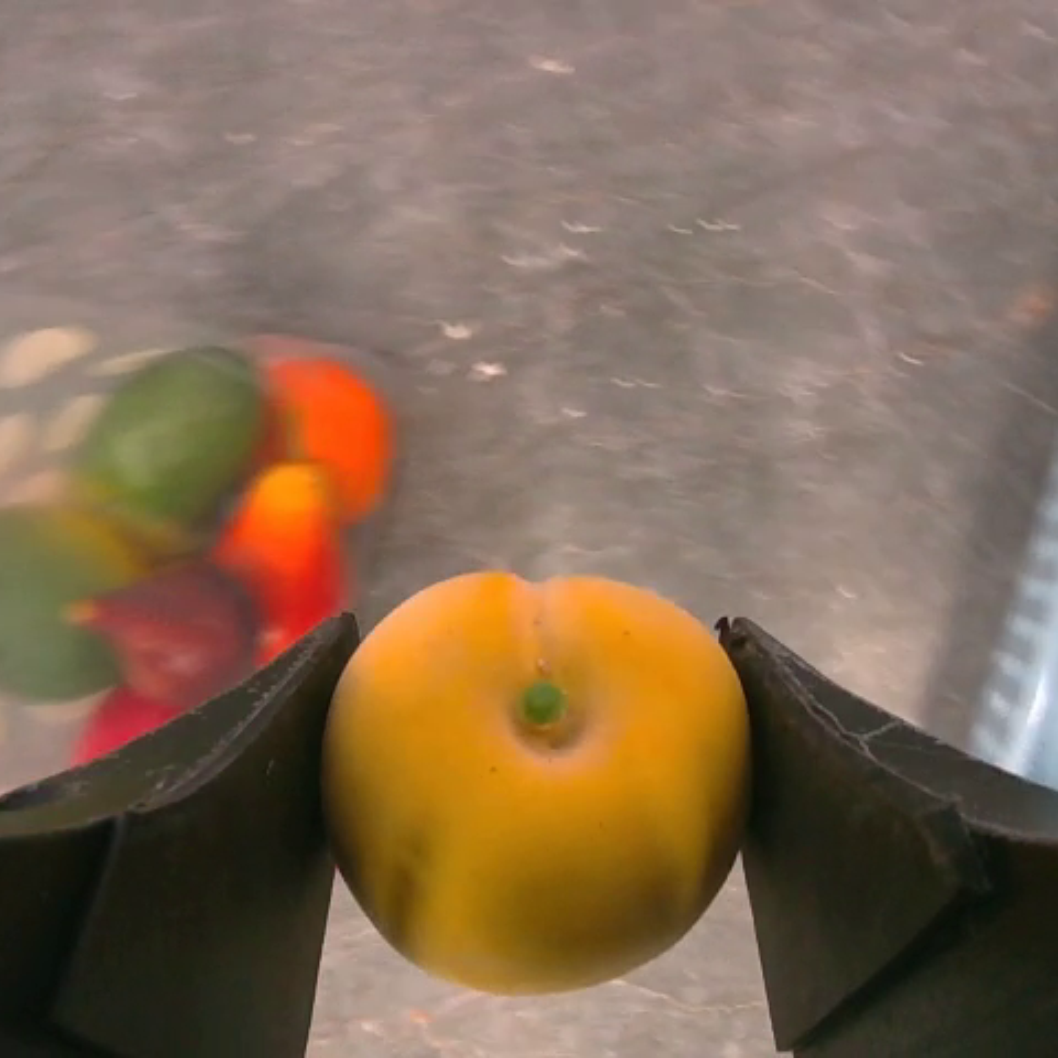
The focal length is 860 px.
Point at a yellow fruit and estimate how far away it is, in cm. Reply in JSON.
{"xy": [534, 772], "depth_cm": 9.4}
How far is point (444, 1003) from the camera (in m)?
0.408
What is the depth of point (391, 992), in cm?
8.3
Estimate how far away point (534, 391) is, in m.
0.397
